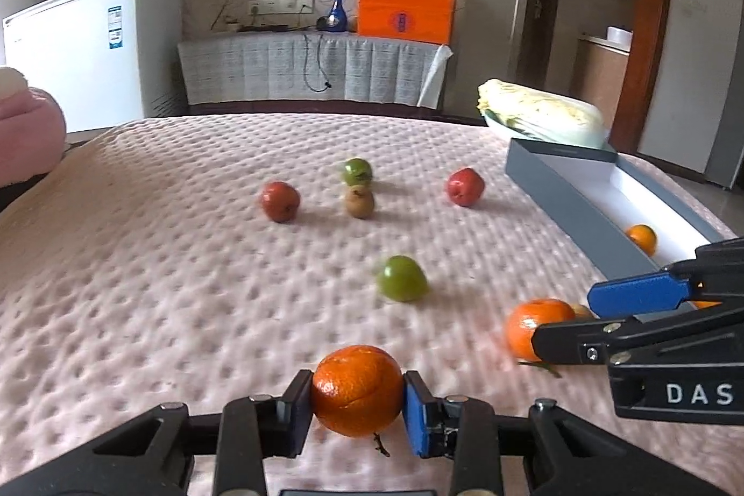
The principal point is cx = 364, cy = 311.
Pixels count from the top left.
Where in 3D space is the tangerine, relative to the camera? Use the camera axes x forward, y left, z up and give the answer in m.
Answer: (0.135, 0.000, -0.030)
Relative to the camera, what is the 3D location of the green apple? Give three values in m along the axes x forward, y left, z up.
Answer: (0.234, -0.025, 0.005)
